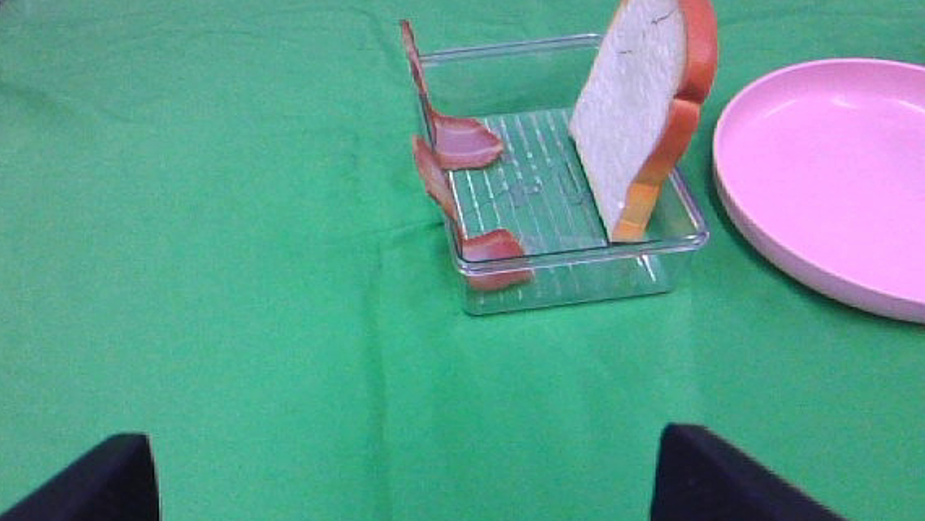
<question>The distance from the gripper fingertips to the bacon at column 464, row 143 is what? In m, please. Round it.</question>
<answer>approximately 0.43 m</answer>
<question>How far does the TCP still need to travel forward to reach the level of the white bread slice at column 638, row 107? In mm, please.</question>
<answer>approximately 339 mm</answer>
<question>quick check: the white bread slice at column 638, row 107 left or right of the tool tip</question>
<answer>right</answer>
